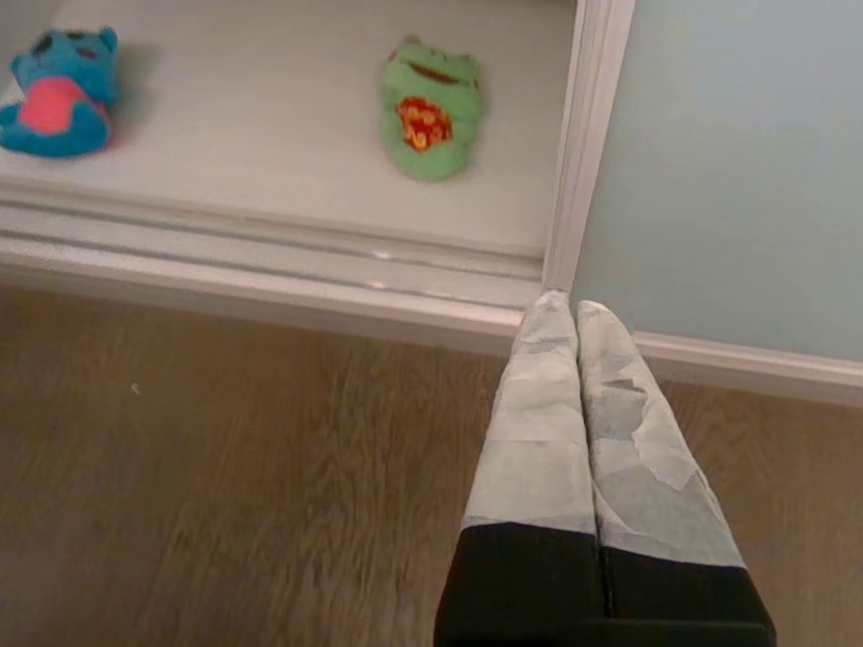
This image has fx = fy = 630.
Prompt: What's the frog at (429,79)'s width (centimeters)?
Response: About 11.6cm

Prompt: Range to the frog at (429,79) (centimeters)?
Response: About 72.6cm

